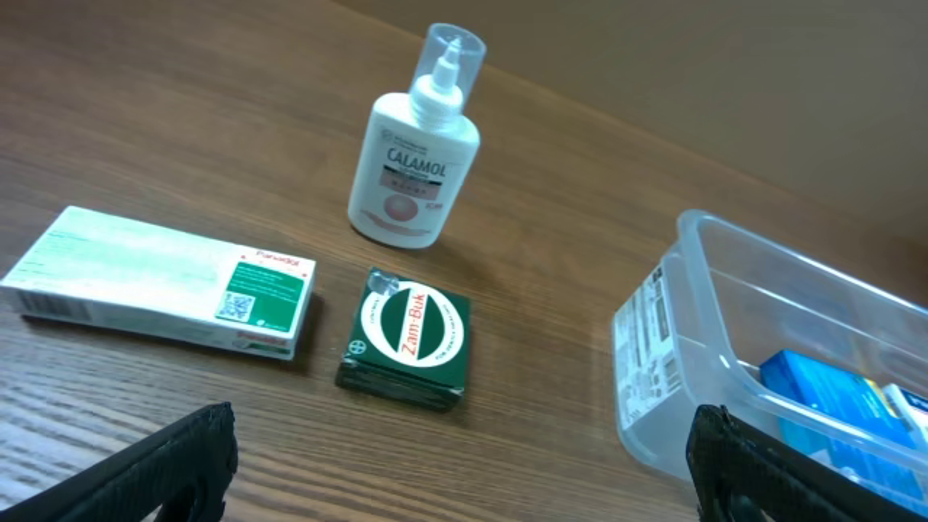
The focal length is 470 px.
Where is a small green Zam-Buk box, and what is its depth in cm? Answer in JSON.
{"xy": [408, 354], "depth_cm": 23.3}
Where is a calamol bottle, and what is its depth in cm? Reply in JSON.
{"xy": [421, 138], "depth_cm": 25.3}
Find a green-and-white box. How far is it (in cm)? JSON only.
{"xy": [113, 273], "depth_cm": 20.9}
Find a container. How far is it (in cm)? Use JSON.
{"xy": [735, 302], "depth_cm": 32.4}
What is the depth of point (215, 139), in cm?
32.6
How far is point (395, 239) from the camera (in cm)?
30.8
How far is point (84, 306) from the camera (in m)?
0.202
